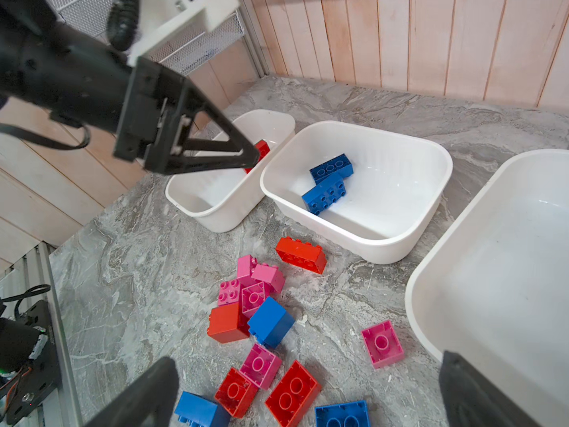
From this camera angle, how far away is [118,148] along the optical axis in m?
0.18

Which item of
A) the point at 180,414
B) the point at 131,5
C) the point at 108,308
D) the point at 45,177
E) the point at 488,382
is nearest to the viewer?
the point at 488,382

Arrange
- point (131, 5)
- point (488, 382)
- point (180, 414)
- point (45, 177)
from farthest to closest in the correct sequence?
point (45, 177) > point (180, 414) > point (131, 5) > point (488, 382)

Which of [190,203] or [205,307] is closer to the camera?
[205,307]

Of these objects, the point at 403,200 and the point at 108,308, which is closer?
the point at 403,200

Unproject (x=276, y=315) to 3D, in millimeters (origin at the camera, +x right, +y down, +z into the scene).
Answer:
(-8, 109, 304)

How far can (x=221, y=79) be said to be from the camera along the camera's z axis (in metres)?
0.80

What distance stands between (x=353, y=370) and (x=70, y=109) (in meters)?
0.32

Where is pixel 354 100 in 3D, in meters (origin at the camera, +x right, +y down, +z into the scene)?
(0.152, -0.226, 0.565)

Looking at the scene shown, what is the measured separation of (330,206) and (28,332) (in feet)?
1.61

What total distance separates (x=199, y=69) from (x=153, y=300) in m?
0.60

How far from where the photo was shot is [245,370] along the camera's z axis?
29.0 cm

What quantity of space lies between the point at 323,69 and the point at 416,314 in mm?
641

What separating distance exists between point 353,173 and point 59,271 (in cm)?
61.5

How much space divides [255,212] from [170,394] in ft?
1.25

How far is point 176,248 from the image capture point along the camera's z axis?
1.601 ft

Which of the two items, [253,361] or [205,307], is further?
[205,307]

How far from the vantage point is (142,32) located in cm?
19.7

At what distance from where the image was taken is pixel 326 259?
351 mm

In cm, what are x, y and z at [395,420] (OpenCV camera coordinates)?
(10.1, 17.5, 23.1)

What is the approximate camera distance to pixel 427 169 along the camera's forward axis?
0.34m

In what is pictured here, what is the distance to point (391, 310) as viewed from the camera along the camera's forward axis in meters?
0.29

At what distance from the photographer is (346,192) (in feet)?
1.35
